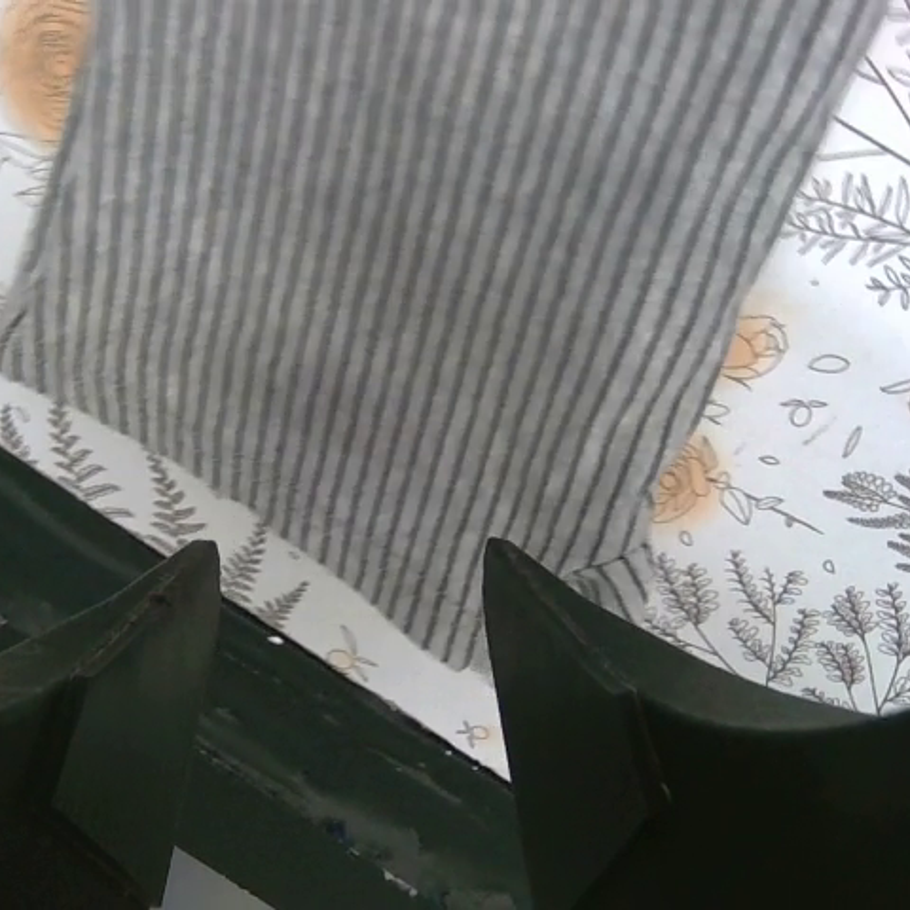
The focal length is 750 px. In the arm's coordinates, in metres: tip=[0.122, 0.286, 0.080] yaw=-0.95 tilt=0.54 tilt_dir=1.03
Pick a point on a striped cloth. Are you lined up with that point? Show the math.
Striped cloth: pixel (404, 266)
Spot straight below the gripper: (409, 442)
Offset right in the image ≈ -0.002 m
Offset up in the image ≈ 0.049 m
Image right, in the arm's axes = (cos(yaw), sin(yaw)) = (cos(-0.95), sin(-0.95)) = (0.582, -0.813)
Image up, in the arm's axes = (-sin(yaw), cos(yaw)) = (0.813, 0.582)
Move = offset right × image right + offset up × image up = -0.002 × (0.582, -0.813) + 0.049 × (0.813, 0.582) = (0.039, 0.030) m
New position = tip + move = (0.122, 0.286) + (0.039, 0.030) = (0.161, 0.316) m
Length of the move = √(0.039² + 0.030²) = 0.049 m
Lined up (within 0.02 m)? 0.049 ≥ 0.02, so no
